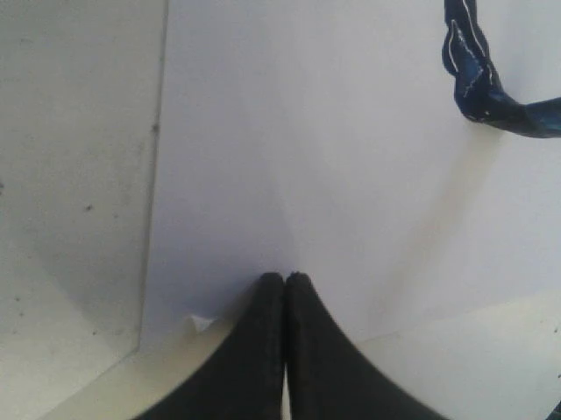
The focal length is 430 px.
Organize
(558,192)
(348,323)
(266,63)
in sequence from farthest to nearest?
(558,192) → (348,323) → (266,63)

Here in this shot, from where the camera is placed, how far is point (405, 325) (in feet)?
0.549

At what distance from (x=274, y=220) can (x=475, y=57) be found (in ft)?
0.298

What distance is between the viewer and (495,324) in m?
0.203

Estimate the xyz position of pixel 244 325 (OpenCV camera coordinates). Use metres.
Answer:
(-0.007, 0.027, 0.088)

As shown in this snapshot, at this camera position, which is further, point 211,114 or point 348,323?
point 348,323

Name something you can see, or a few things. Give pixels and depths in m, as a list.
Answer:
- paper (308,130): 0.124 m
- blue triangle (477,83): 0.153 m

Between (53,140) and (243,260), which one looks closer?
(53,140)

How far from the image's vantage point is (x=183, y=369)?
121mm

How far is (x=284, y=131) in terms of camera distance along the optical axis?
4.71 inches

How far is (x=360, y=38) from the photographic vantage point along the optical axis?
12.5cm

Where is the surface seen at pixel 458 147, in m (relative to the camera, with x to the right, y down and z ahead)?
(0.065, -0.016, 0.158)

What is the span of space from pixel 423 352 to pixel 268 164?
113mm

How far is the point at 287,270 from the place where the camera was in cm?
13.1

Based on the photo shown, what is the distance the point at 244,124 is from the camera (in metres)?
0.113

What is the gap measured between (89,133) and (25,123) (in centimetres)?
1.2

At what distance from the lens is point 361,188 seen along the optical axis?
139mm

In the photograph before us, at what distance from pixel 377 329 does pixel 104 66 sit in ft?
0.412
